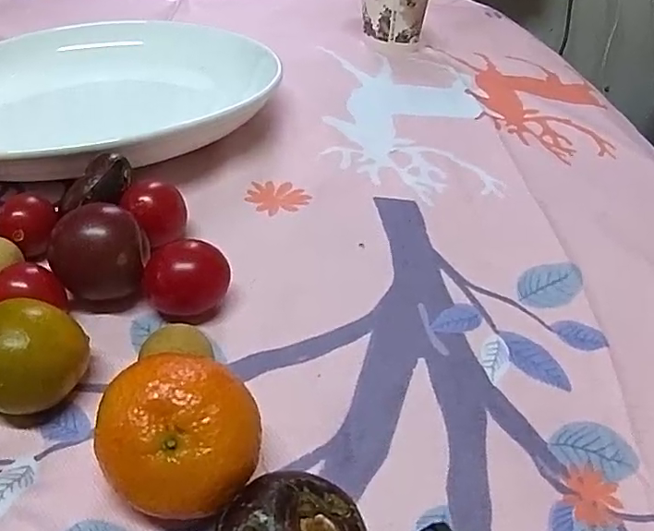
The estimated depth of point column 25, row 212 from the camera is 220 millimeters.
distance from point column 172, row 391 to point column 228, row 314 is roughly 84 millimeters
The camera is separated from point column 172, row 391 by 139 millimeters.
From the viewpoint of this photo, point column 248, row 87 is 372 millimeters away.
From the viewpoint of this photo, point column 395, row 337 is 225 millimeters away.
Ranking point column 12, row 499 and point column 228, row 314 by depth, the farther comes out as point column 228, row 314.
